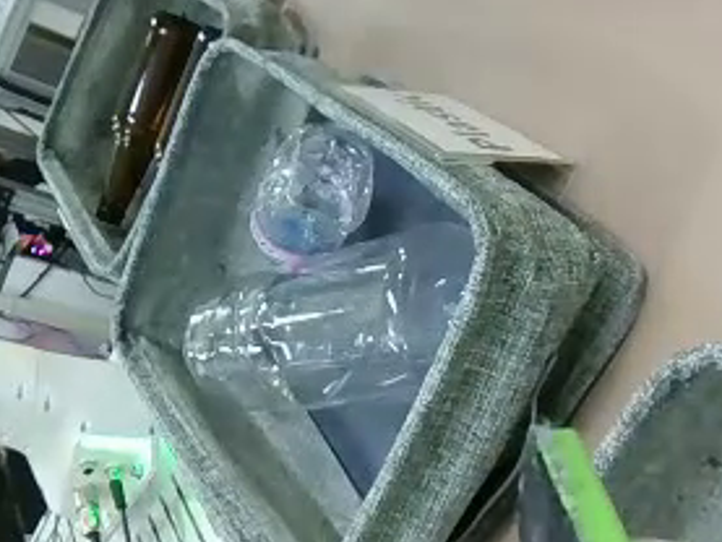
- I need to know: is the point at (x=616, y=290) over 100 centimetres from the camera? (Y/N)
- N.
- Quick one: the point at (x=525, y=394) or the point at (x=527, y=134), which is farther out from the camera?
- Farther: the point at (x=527, y=134)
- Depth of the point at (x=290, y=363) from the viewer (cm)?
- Its depth is about 58.0 centimetres.
